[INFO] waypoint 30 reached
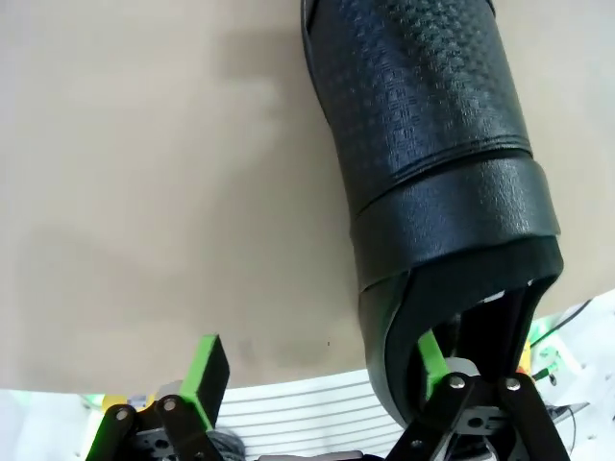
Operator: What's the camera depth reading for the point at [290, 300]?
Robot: 19.8 centimeters
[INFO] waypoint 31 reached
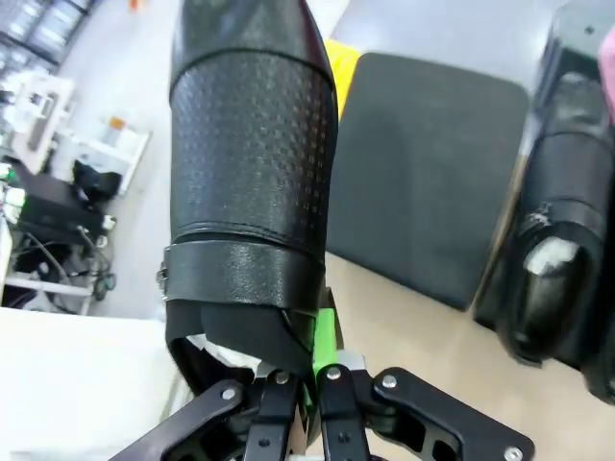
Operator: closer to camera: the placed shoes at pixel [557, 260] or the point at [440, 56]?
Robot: the placed shoes at pixel [557, 260]
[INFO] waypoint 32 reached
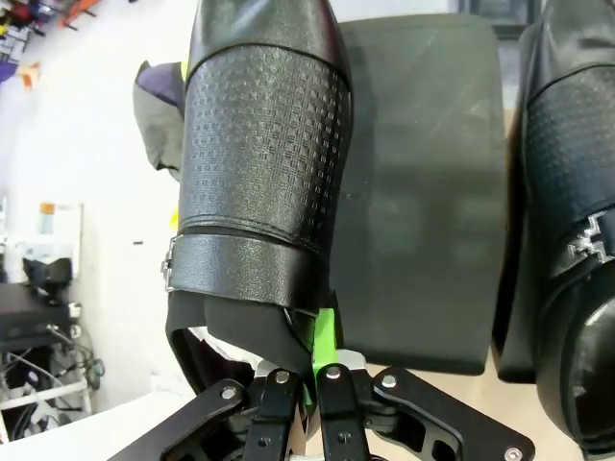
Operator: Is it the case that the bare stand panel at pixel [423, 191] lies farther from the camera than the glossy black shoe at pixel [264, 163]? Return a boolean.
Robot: true
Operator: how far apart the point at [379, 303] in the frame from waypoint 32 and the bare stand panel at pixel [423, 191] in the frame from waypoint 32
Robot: 8.8 centimeters
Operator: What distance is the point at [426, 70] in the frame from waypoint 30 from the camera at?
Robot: 9.7 centimeters
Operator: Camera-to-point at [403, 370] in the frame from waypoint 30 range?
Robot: 10.9 centimeters
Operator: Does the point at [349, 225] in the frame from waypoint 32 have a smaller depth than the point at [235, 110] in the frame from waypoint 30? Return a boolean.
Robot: false
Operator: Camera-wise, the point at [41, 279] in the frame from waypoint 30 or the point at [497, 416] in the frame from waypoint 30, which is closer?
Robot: the point at [497, 416] in the frame from waypoint 30
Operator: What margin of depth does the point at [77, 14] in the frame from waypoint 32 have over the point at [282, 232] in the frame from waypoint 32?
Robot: 215.2 centimeters
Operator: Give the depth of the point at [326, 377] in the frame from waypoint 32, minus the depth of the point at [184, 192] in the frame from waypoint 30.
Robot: -6.3 centimeters
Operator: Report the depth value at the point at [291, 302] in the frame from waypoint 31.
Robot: 10.6 centimeters
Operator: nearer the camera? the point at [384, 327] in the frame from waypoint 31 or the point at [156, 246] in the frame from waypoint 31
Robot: the point at [384, 327] in the frame from waypoint 31
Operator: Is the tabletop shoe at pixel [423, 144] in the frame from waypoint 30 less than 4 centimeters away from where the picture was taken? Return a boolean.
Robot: false
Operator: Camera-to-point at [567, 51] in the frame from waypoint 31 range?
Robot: 78.2 centimeters
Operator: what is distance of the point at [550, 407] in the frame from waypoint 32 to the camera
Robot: 15.1 centimeters
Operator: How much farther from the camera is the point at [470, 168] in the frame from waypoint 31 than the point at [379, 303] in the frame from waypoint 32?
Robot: 8.7 centimeters
